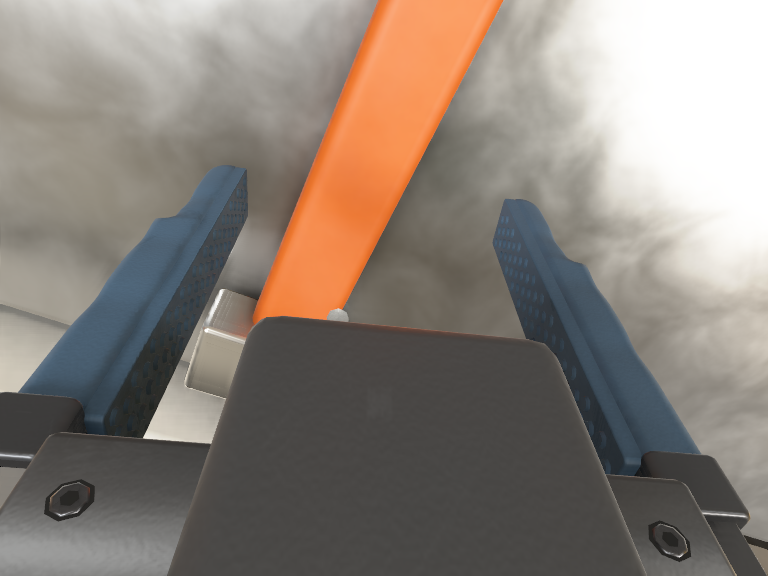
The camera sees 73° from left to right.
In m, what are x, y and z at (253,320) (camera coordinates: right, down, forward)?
(-0.073, 0.018, 0.286)

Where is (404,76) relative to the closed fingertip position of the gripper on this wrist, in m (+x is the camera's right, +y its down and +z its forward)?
(0.011, -0.060, 0.043)

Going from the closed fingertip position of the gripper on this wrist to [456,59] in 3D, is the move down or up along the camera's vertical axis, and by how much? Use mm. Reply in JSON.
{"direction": "up", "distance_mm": 65}

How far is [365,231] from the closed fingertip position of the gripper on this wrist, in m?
0.084

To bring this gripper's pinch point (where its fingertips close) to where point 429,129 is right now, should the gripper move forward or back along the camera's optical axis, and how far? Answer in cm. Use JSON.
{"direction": "forward", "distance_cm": 5.6}

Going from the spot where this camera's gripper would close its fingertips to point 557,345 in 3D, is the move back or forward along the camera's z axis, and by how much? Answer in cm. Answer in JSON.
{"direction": "back", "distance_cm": 5.5}

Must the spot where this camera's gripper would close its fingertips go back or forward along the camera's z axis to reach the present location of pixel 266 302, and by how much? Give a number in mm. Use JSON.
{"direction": "forward", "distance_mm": 109}

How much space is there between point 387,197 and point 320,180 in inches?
1.25

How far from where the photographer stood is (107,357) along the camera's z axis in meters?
0.086

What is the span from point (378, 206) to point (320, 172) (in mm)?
31

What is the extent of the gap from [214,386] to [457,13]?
22.4cm

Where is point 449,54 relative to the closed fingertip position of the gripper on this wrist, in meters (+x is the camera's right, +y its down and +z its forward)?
(0.029, -0.067, 0.038)

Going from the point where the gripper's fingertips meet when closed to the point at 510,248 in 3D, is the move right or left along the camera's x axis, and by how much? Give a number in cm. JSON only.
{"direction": "right", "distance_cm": 4.0}

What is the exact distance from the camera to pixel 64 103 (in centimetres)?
25.5

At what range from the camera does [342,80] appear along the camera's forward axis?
24.8 centimetres

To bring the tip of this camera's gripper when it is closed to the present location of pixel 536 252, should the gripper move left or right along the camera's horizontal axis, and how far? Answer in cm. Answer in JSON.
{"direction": "right", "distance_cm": 4.3}

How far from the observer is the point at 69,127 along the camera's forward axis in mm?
261

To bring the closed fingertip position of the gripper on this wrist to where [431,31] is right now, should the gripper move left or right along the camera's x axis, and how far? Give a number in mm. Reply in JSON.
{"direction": "right", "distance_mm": 21}

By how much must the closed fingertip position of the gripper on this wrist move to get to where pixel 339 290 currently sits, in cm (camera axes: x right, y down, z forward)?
(-2.0, 2.8, 10.3)

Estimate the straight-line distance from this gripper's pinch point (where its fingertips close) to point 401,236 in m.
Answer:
0.131
